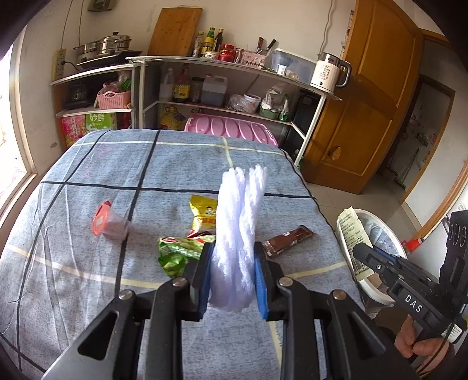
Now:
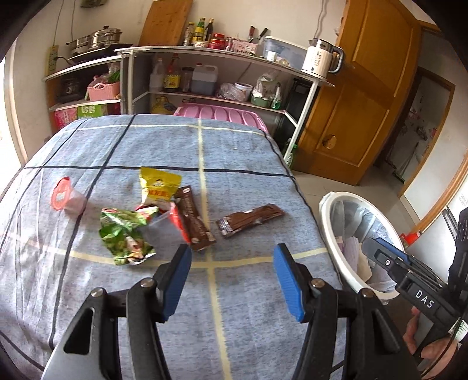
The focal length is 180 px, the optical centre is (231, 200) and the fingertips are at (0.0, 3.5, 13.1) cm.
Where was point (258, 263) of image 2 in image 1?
[298, 278]
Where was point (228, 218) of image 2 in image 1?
[272, 241]
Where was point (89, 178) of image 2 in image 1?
[125, 199]
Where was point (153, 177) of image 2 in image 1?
[203, 204]
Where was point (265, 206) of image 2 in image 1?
[299, 228]
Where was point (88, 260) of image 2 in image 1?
[144, 287]
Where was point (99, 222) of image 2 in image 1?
[151, 249]
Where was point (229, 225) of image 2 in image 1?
[273, 247]
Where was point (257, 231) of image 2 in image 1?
[294, 250]
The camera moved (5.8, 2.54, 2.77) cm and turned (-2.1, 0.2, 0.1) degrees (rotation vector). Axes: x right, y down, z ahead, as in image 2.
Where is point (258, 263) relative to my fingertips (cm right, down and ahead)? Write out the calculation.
Match in image 1: (298, 278)
Lens distortion: too large to triangulate
Estimated depth: about 18.7 cm
Right of the camera: about 2.9 cm
Down from the camera: about 6.9 cm
From the fingertips = (right, down, depth) - fingertips = (2.9, 6.9, 18.7) - (0.0, 3.5, 13.1) = (2.9, 3.4, 5.6) cm
Between the fingers? no
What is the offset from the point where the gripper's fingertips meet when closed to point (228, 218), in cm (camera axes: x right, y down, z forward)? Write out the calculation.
Match in image 1: (272, 241)
Lens distortion: small
Corrected for the turn = (272, 241) rotated by (2.1, -0.2, -0.1) degrees = (271, 234)
Shift in x = 271 - 228 = 43 px
Pixels from centre = 271 - 231 = 40 px
Depth = (focal length * move right - pixels from centre * move ahead) / shift = (180 * 5.8 - 40 * 2.77) / 43 = (1044 - 110.8) / 43 = 933.2 / 43 = 21.7 cm
Right of the camera = (x - centre x) * depth / focal length = (228 - 231) * 21.7 / 180 = -0.4 cm
Down from the camera = (y - centre y) * depth / focal length = (218 - 200) * 21.7 / 180 = 2.2 cm
From the fingertips = (right, down, depth) - fingertips = (-0.4, 2.2, 21.7) - (0.0, 3.5, 13.1) = (-0.4, -1.3, 8.6) cm
Between the fingers? no
